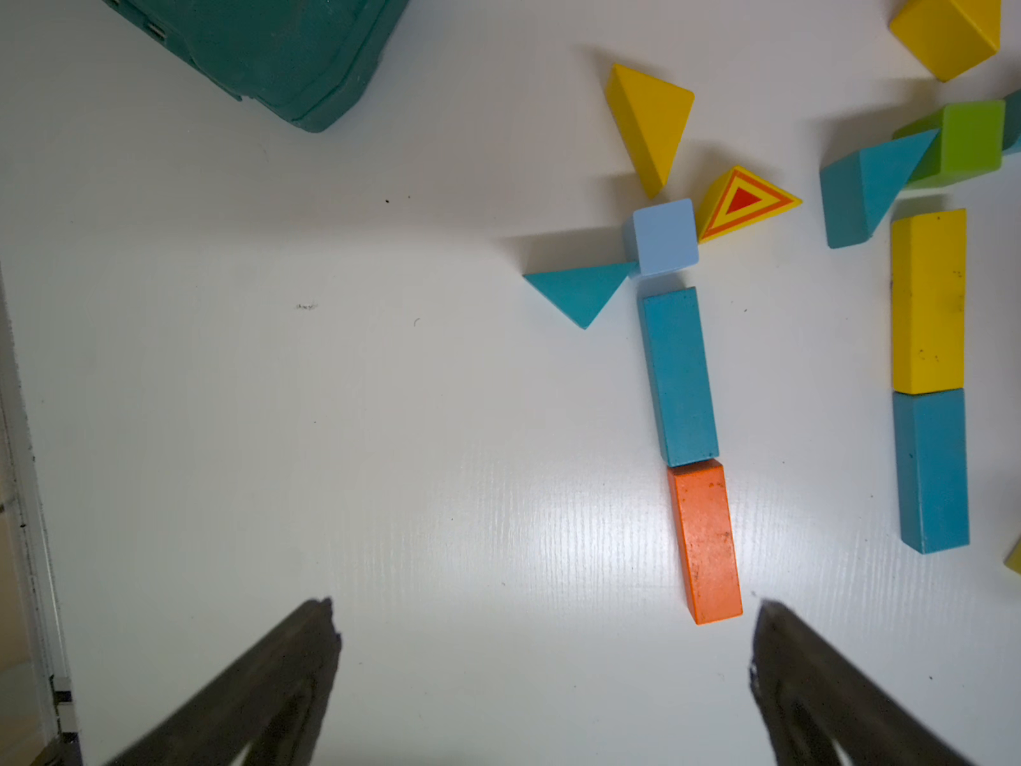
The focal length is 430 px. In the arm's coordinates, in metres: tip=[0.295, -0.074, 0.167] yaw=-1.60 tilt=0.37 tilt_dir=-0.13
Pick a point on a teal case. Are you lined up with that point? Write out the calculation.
Teal case: pixel (288, 54)
Where the gripper would land: (535, 444)
Offset right in the image: about -0.101 m
Offset up in the image: about 0.169 m
Image right, in the arm's axes = (cos(yaw), sin(yaw)) = (cos(-1.60), sin(-1.60)) = (-0.029, -1.000)
Image up, in the arm's axes = (-sin(yaw), cos(yaw)) = (1.000, -0.029)
Move = offset right * image right + offset up * image up = -0.101 * (-0.029, -1.000) + 0.169 * (1.000, -0.029) = (0.172, 0.096) m
Goal = tip + move = (0.295, -0.074) + (0.172, 0.096) = (0.467, 0.022) m
Length of the move = sqrt(0.172^2 + 0.096^2) = 0.197 m
Lined up (within 0.02 m)? 0.197 >= 0.02, so no
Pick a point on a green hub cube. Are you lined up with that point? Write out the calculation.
Green hub cube: pixel (964, 152)
Where the gripper would land: (535, 444)
Offset right in the image: about 0.208 m
Offset up in the image: about 0.141 m
Image right, in the arm's axes = (cos(yaw), sin(yaw)) = (cos(-1.60), sin(-1.60)) = (-0.029, -1.000)
Image up, in the arm's axes = (-sin(yaw), cos(yaw)) = (1.000, -0.029)
Move = offset right * image right + offset up * image up = 0.208 * (-0.029, -1.000) + 0.141 * (1.000, -0.029) = (0.135, -0.212) m
Goal = tip + move = (0.295, -0.074) + (0.135, -0.212) = (0.430, -0.286) m
Length of the move = sqrt(0.135^2 + (-0.212)^2) = 0.251 m
Lined up (within 0.02 m)? 0.251 >= 0.02, so no
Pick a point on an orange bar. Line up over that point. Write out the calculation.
Orange bar: pixel (696, 482)
Where the gripper would land: (535, 444)
Offset right in the image: about 0.092 m
Offset up in the image: about -0.018 m
Image right, in the arm's axes = (cos(yaw), sin(yaw)) = (cos(-1.60), sin(-1.60)) = (-0.029, -1.000)
Image up, in the arm's axes = (-sin(yaw), cos(yaw)) = (1.000, -0.029)
Move = offset right * image right + offset up * image up = 0.092 * (-0.029, -1.000) + (-0.018) * (1.000, -0.029) = (-0.021, -0.091) m
Goal = tip + move = (0.295, -0.074) + (-0.021, -0.091) = (0.274, -0.165) m
Length of the move = sqrt((-0.021)^2 + (-0.091)^2) = 0.093 m
Lined up before the move (within 0.02 m)? 0.093 >= 0.02, so no
